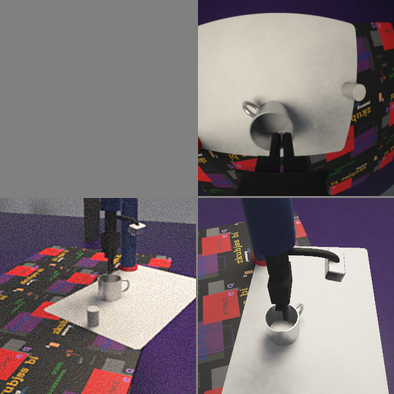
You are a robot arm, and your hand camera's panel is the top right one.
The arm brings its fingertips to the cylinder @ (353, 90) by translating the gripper 16.2 cm right, 6.3 cm up and 6.1 cm forward.
